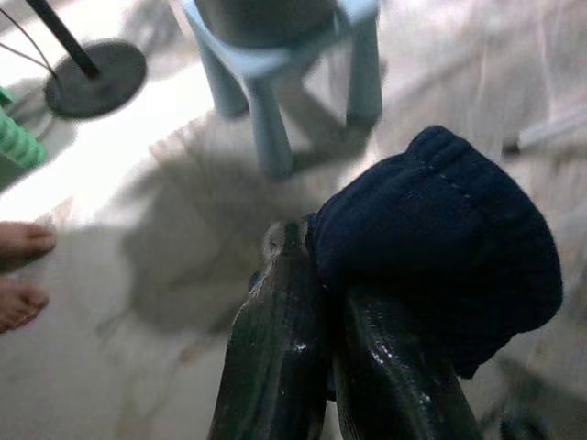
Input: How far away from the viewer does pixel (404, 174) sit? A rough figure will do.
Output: About 3 in
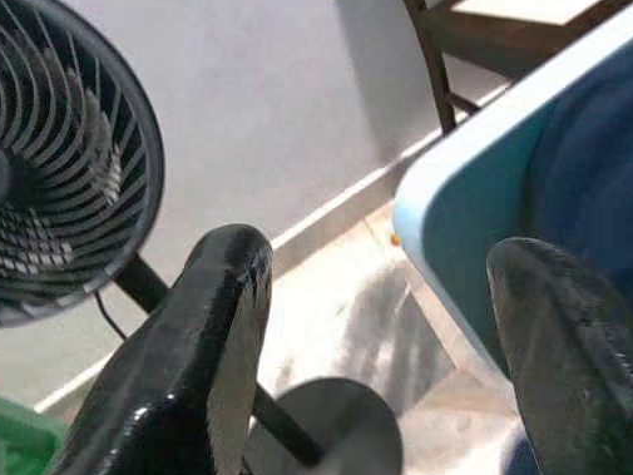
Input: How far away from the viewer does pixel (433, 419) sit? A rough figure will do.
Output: About 32 in
